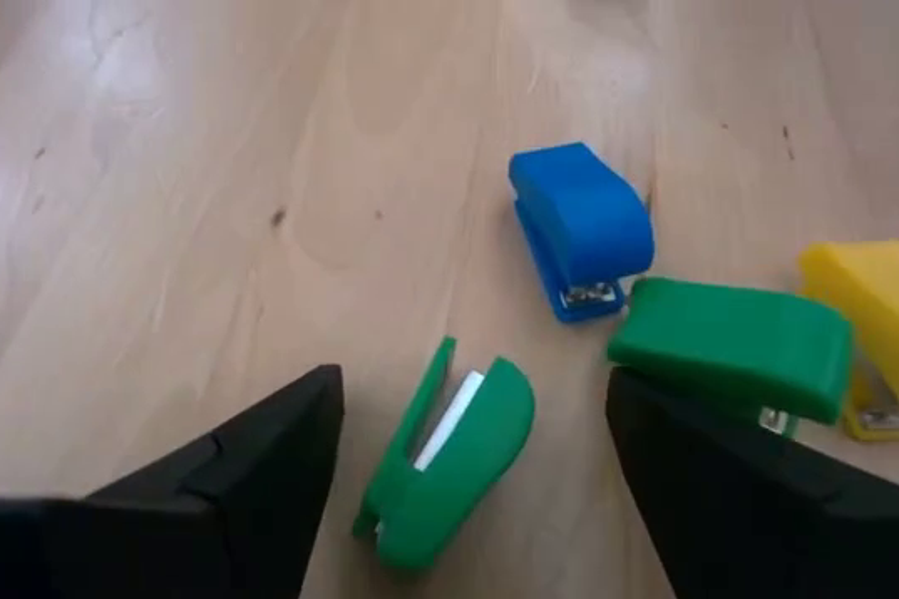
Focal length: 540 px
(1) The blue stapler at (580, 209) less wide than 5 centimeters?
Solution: yes
